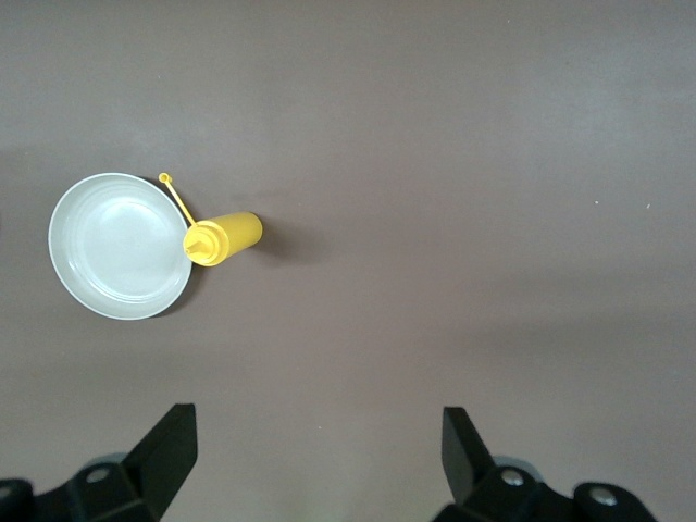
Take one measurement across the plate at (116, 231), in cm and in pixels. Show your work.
Actual size ≈ 19.9 cm
Edge pixels: (110, 173), (127, 319)
Size in pixels = sqrt((127 - 110)^2 + (319 - 173)^2) = 147 px
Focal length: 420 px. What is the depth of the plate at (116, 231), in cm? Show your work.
Distance from the camera = focal length * actual size / size in pixels = 420 * 19.9 / 147 = 56.9 cm
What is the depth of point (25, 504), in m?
0.100
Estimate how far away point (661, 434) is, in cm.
59.1
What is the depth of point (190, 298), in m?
0.593
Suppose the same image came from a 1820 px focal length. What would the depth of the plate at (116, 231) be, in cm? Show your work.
Distance from the camera = focal length * actual size / size in pixels = 1820 * 19.9 / 147 = 246.4 cm
